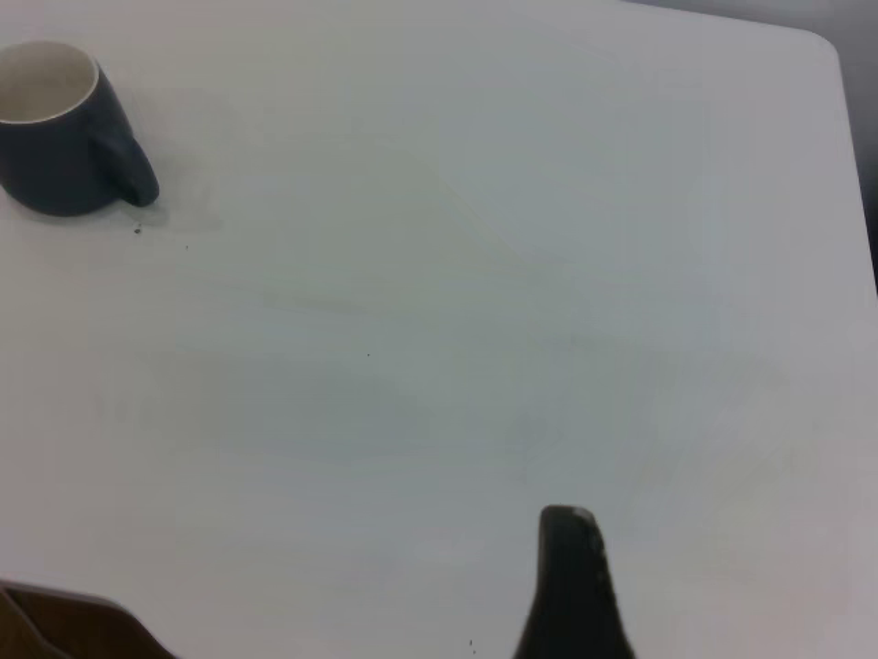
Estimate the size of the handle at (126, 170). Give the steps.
Real size ≈ 5.9 cm
Edges: (104, 126), (143, 205)
Size in pixels = sqrt((143 - 104)^2 + (205 - 126)^2) = 88 px
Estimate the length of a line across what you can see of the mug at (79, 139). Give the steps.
Real size ≈ 10.6 cm
Edges: (79, 50), (79, 213)
Size in pixels = 213 - 50 = 163 px
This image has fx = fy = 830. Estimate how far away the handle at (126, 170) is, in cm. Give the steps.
Distance from the camera = focal length * real size / size in pixels = 830 * 5.9 / 88 = 55.6 cm
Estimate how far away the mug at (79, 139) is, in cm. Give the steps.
Distance from the camera = focal length * real size / size in pixels = 830 * 10.6 / 163 = 54.0 cm
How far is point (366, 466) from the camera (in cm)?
49.8
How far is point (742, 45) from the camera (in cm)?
71.5
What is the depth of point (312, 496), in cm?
48.6
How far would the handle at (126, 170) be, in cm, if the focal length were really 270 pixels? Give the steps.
Distance from the camera = focal length * real size / size in pixels = 270 * 5.9 / 88 = 18.1 cm
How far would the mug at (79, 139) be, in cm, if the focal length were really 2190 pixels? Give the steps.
Distance from the camera = focal length * real size / size in pixels = 2190 * 10.6 / 163 = 142.4 cm
